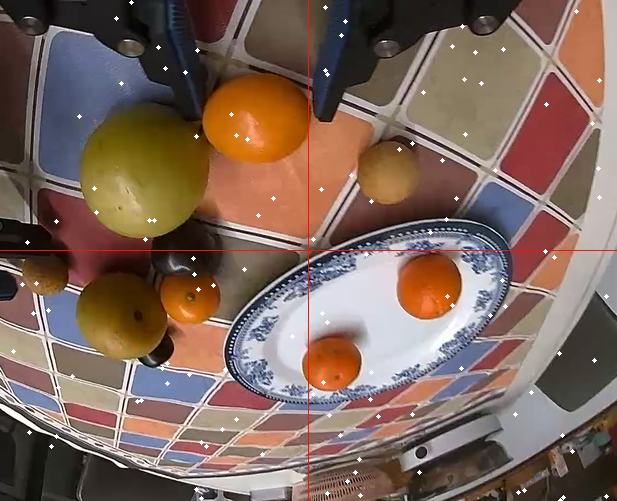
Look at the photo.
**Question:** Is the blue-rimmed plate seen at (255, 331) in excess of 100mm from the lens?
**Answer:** Yes.

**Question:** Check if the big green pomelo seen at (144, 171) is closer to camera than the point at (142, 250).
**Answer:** Yes.

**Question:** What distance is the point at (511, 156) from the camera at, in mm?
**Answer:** 168

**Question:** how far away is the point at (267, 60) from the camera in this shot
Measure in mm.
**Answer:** 112

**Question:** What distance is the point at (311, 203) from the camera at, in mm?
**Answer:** 161

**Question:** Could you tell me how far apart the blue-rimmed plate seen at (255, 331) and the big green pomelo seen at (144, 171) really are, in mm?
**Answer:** 136

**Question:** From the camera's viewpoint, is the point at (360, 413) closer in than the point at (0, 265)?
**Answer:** No.

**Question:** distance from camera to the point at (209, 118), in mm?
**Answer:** 105

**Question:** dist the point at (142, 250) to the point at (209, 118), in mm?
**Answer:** 89

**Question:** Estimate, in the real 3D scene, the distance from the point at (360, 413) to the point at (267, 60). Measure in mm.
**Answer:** 406

